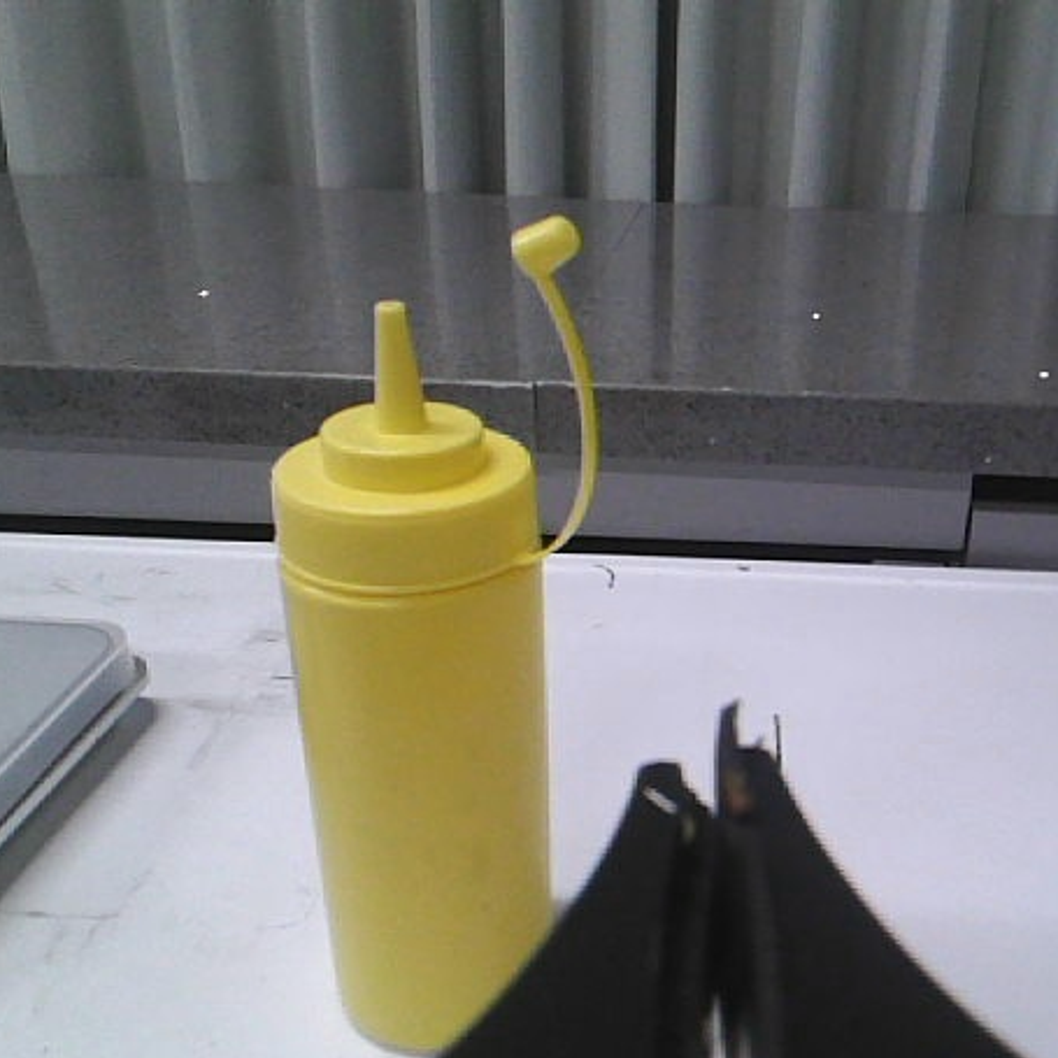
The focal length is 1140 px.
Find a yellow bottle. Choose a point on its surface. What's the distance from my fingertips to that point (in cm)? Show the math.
Where the fingertips would meet: pixel (717, 845), depth ≈ 11.7 cm
Yellow bottle: pixel (408, 524), depth ≈ 25.1 cm
Forward = object depth - fingertip depth = 25.1 - 11.7 = 13.4 cm
Right of the fingertips ≈ -6.4 cm
Down from the fingertips ≈ -3.3 cm
Straight-line distance = sqrt(forward^2 + right^2 + down^2) = sqrt(13.4^2 + (-6.4)^2 + (-3.3)^2) = 15.2 cm
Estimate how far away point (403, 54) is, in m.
1.127
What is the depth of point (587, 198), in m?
1.121
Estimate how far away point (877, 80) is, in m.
1.110
